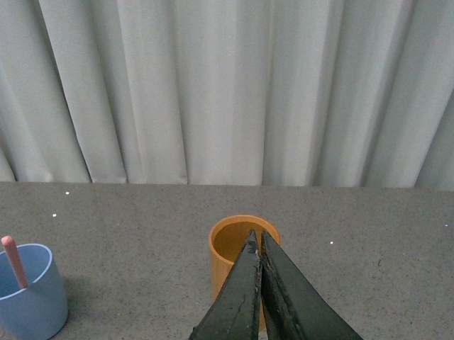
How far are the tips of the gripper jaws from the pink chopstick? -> About 0.239 m
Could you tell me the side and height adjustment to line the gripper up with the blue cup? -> 0.219 m left, then 0.214 m down
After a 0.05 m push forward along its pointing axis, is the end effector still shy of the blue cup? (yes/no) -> Yes
